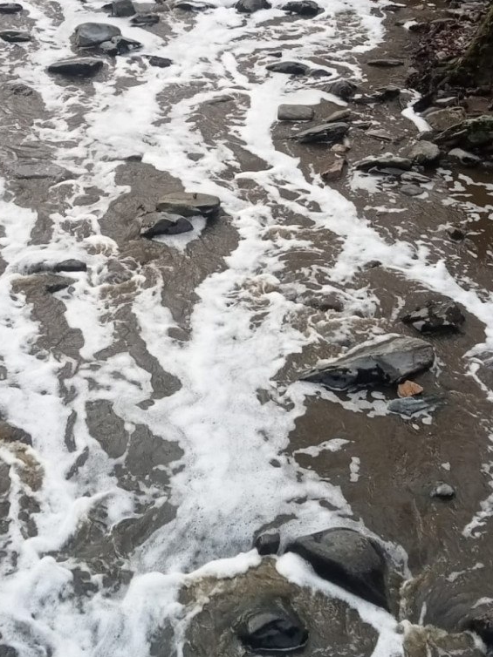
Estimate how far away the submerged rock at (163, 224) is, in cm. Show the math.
Edge pixels: (139, 229), (191, 221)
Real span: about 37.2 cm
Span in the image = sqrt((191 - 139)^2 + (229 - 221)^2) = 53 px
Focal length: about 950 px
Distance from the camera = focal length * real span / span in the image = 950 * 37.2 / 53 = 666.8 cm
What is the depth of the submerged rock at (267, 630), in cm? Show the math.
Edge pixels: (234, 632), (308, 632)
Real span: about 29.9 cm
Span in the image = 308 - 234 = 74 px
Distance from the camera = focal length * real span / span in the image = 950 * 29.9 / 74 = 383.9 cm
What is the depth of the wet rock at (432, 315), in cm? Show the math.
Edge pixels: (398, 317), (465, 312)
Real span: about 40.5 cm
Span in the image = sqrt((465 - 398)^2 + (317 - 312)^2) = 67 px
Distance from the camera = focal length * real span / span in the image = 950 * 40.5 / 67 = 574.3 cm
